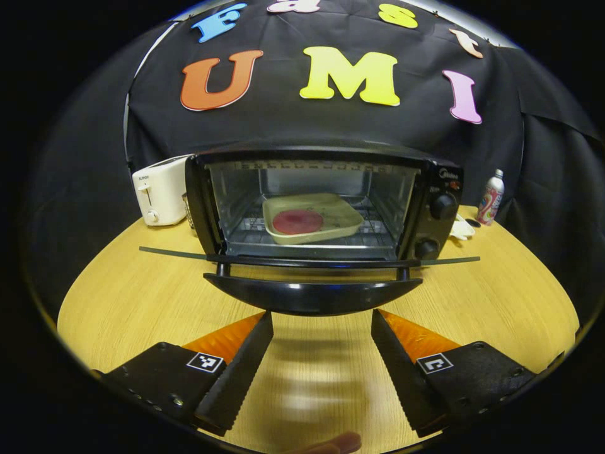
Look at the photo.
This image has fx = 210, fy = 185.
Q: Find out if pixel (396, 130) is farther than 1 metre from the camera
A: No
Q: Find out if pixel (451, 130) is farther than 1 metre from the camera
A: No
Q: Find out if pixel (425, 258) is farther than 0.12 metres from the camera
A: Yes
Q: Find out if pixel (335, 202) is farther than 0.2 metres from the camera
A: Yes
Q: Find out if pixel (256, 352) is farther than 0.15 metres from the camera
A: No
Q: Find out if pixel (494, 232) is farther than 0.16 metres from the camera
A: Yes
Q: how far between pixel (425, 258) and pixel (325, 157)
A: Approximately 0.184 metres
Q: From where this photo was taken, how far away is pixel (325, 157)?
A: Approximately 0.177 metres
